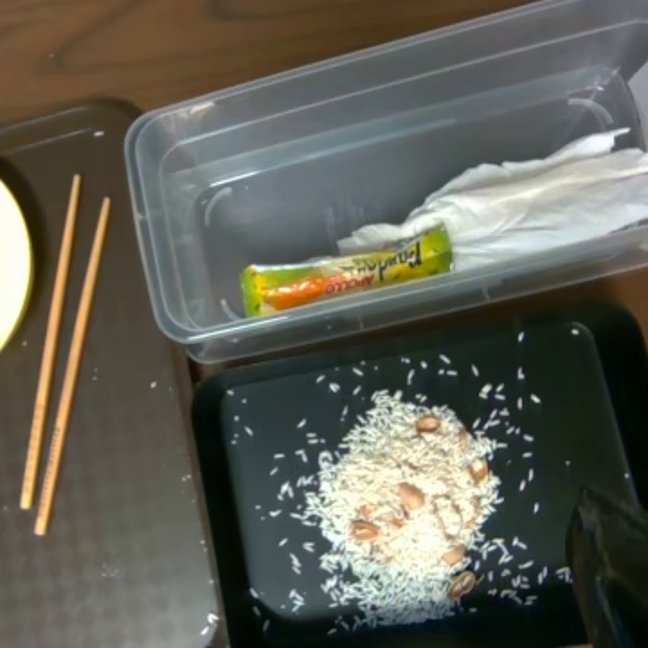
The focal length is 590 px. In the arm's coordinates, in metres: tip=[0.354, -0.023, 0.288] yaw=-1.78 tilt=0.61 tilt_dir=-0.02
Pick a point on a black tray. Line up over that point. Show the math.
Black tray: pixel (594, 423)
Going straight down, the gripper lands at: (334, 449)
Offset right in the image ~ 0.162 m
Offset up in the image ~ 0.016 m
Image right, in the arm's axes = (cos(yaw), sin(yaw)) = (cos(-1.78), sin(-1.78)) = (-0.208, -0.978)
Image up, in the arm's axes = (-sin(yaw), cos(yaw)) = (0.978, -0.208)
Move = offset right * image right + offset up * image up = 0.162 * (-0.208, -0.978) + 0.016 * (0.978, -0.208) = (-0.018, -0.162) m
Goal = tip + move = (0.354, -0.023) + (-0.018, -0.162) = (0.336, -0.185) m
Distance to move = sqrt((-0.018)**2 + (-0.162)**2) = 0.163 m
Lined up before the move (within 0.02 m)? 0.163 >= 0.02, so no
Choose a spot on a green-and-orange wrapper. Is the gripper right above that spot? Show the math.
Green-and-orange wrapper: pixel (279, 287)
Going straight down, the gripper lands at: (334, 449)
Offset right in the image ~ -0.032 m
Offset up in the image ~ 0.102 m
Image right, in the arm's axes = (cos(yaw), sin(yaw)) = (cos(-1.78), sin(-1.78)) = (-0.208, -0.978)
Image up, in the arm's axes = (-sin(yaw), cos(yaw)) = (0.978, -0.208)
Move = offset right * image right + offset up * image up = -0.032 * (-0.208, -0.978) + 0.102 * (0.978, -0.208) = (0.106, 0.010) m
Goal = tip + move = (0.354, -0.023) + (0.106, 0.010) = (0.460, -0.013) m
Distance to move = sqrt(0.106**2 + 0.010**2) = 0.106 m
Lined up (within 0.02 m)? 0.106 >= 0.02, so no
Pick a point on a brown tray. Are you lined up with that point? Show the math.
Brown tray: pixel (103, 584)
Going straight down, the gripper lands at: (334, 449)
Offset right in the image ~ -0.154 m
Offset up in the image ~ -0.091 m
Image right, in the arm's axes = (cos(yaw), sin(yaw)) = (cos(-1.78), sin(-1.78)) = (-0.208, -0.978)
Image up, in the arm's axes = (-sin(yaw), cos(yaw)) = (0.978, -0.208)
Move = offset right * image right + offset up * image up = -0.154 * (-0.208, -0.978) + (-0.091) * (0.978, -0.208) = (-0.057, 0.170) m
Goal = tip + move = (0.354, -0.023) + (-0.057, 0.170) = (0.297, 0.147) m
Distance to move = sqrt((-0.057)**2 + 0.170**2) = 0.179 m
Lined up (within 0.02 m)? 0.179 >= 0.02, so no
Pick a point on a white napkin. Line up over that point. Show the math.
White napkin: pixel (519, 207)
Going straight down, the gripper lands at: (334, 449)
Offset right in the image ~ 0.119 m
Offset up in the image ~ 0.149 m
Image right, in the arm's axes = (cos(yaw), sin(yaw)) = (cos(-1.78), sin(-1.78)) = (-0.208, -0.978)
Image up, in the arm's axes = (-sin(yaw), cos(yaw)) = (0.978, -0.208)
Move = offset right * image right + offset up * image up = 0.119 * (-0.208, -0.978) + 0.149 * (0.978, -0.208) = (0.121, -0.147) m
Goal = tip + move = (0.354, -0.023) + (0.121, -0.147) = (0.475, -0.170) m
Distance to move = sqrt(0.121**2 + (-0.147)**2) = 0.190 m
Lined up before the move (within 0.02 m)? 0.190 >= 0.02, so no
